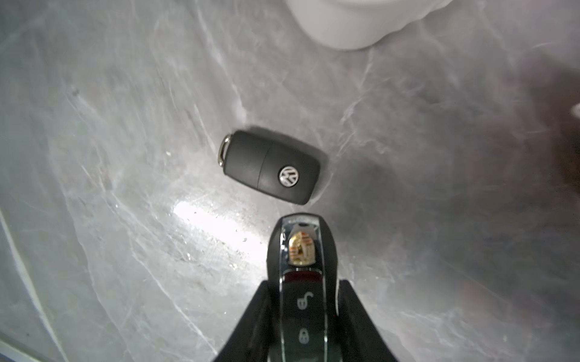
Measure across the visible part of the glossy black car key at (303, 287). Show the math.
True span ≈ 2.6 cm
Endpoints: (269, 288), (336, 287)
Apparent span = √((336 − 269)² + (288 − 287)²) = 67 px
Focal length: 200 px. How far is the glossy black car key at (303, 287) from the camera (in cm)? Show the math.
Depth = focal length × true span / apparent span = 200 × 2.6 / 67 = 7.8 cm
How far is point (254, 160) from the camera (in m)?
0.130
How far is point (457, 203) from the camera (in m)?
0.145
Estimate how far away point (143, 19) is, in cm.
14.4
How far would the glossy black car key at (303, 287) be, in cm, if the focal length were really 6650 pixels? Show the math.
Depth = focal length × true span / apparent span = 6650 × 2.6 / 67 = 258.1 cm
